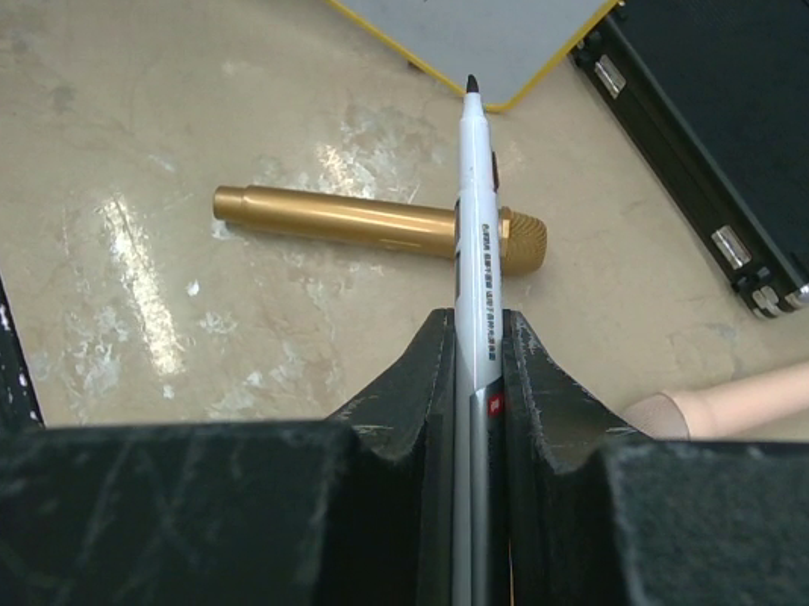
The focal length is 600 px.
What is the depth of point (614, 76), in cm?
49.1
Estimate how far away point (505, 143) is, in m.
0.491
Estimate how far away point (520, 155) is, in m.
0.490
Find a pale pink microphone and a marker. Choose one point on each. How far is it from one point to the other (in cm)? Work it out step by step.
Pale pink microphone: at (724, 409), depth: about 40.4 cm
Marker: at (479, 534), depth: about 9.9 cm
Difference in the image plane: about 17.4 cm
Depth difference = 40.4 - 9.9 = 30.5 cm
Distance = sqrt(difference in the image plane^2 + depth difference^2) = sqrt(17.4^2 + 30.5^2) = 35.1 cm
